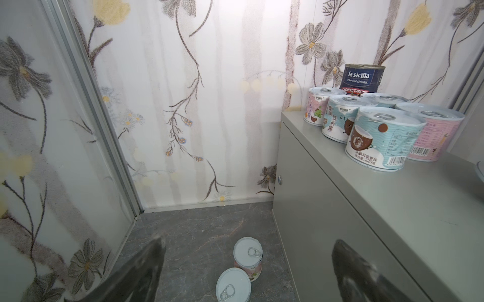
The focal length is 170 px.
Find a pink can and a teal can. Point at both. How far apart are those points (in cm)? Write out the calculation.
Pink can: at (247, 248), depth ≈ 43.6 cm
Teal can: at (387, 129), depth ≈ 20.6 cm
Difference in the image plane ≈ 31.2 cm
Depth difference = 43.6 - 20.6 = 23.0 cm
Straight-line distance = √(difference in the image plane² + depth difference²) = √(31.2² + 23.0²) = 38.8 cm
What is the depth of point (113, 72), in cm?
44.2
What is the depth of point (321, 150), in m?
0.269
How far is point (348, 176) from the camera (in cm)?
21.2
